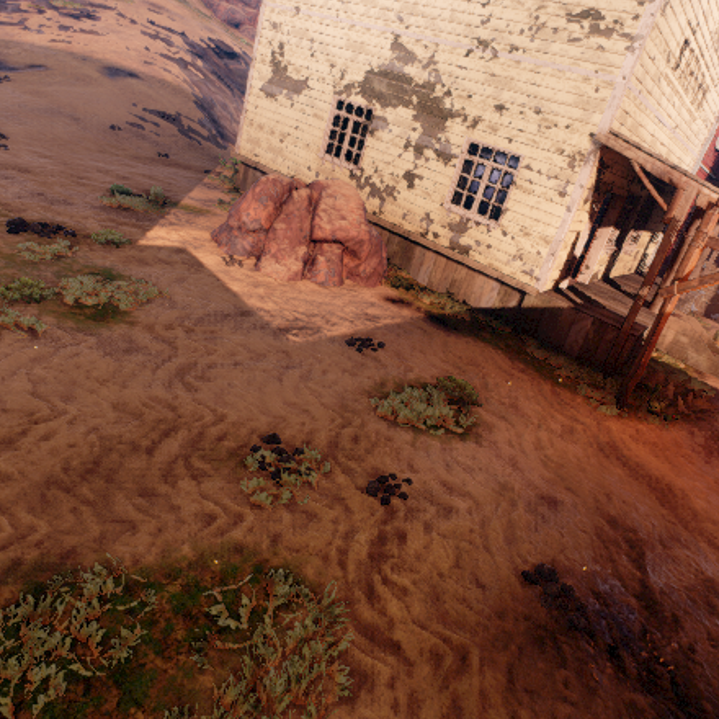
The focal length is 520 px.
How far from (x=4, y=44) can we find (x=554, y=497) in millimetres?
24357

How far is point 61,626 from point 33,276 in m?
5.38

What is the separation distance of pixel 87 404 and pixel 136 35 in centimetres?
2468

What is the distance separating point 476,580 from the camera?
14.7 feet

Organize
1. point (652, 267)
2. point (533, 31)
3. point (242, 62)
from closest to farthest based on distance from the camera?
point (652, 267)
point (533, 31)
point (242, 62)

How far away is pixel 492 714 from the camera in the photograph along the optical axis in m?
3.48

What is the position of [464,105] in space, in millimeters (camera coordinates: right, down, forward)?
(2224, -5339, 10395)

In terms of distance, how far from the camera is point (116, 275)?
8016 mm

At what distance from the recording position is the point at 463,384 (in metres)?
7.55

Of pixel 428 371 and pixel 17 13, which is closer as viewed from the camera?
pixel 428 371

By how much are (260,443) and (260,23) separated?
13076 millimetres

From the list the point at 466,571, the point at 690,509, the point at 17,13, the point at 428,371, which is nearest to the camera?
the point at 466,571

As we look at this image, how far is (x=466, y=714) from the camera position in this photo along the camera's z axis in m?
3.46

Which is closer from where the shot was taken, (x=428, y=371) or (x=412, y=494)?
(x=412, y=494)

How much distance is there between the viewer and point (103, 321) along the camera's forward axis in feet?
22.1

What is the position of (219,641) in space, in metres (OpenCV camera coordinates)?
(-0.83, 1.70, 3.44)

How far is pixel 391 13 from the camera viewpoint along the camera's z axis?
36.5 feet

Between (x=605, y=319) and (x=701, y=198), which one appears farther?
(x=605, y=319)

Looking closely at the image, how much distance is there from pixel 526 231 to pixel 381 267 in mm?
3052

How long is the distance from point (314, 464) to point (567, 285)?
8.53m

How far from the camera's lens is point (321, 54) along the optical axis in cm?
1263

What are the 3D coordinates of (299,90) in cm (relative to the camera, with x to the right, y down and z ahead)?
(-152, -702, 1327)

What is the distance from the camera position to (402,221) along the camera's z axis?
11943mm
